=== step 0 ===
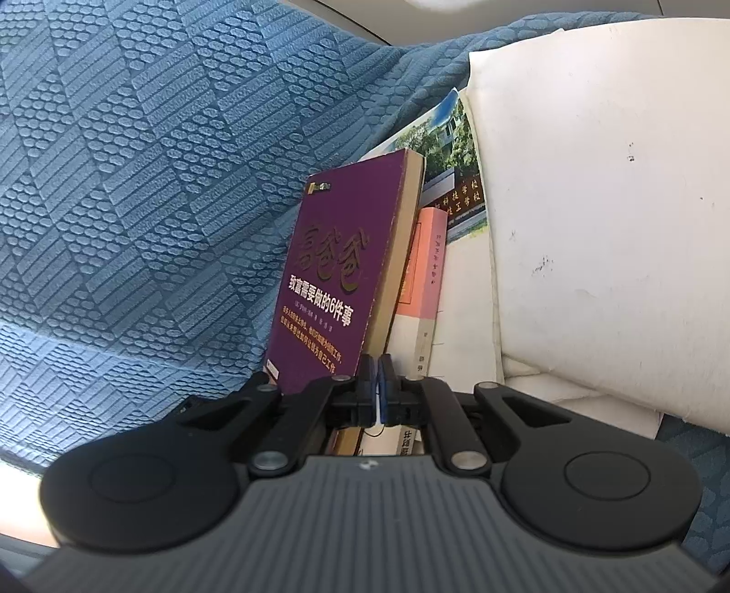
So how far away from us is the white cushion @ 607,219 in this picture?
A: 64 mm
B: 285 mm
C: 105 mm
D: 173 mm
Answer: C: 105 mm
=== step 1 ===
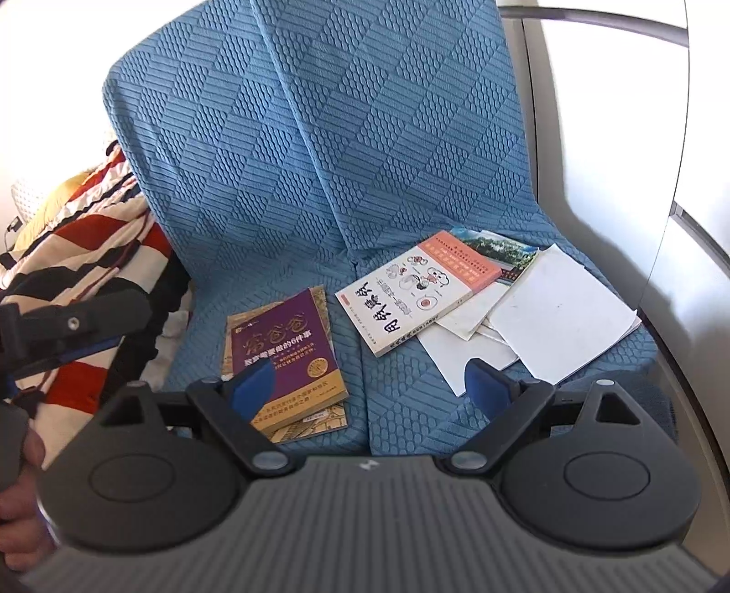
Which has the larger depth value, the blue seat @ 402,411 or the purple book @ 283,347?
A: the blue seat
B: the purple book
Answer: B: the purple book
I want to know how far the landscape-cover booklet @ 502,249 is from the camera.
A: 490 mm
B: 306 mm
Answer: A: 490 mm
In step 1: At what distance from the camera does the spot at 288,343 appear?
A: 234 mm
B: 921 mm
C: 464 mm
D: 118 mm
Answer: C: 464 mm
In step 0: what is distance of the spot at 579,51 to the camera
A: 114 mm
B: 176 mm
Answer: A: 114 mm
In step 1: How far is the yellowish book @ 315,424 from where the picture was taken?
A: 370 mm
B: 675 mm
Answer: A: 370 mm
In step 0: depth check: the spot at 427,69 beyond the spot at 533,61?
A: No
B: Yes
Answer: B: Yes
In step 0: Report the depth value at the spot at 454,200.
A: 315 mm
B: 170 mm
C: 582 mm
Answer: B: 170 mm
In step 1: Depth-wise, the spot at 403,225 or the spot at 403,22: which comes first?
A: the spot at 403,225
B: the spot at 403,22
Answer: B: the spot at 403,22
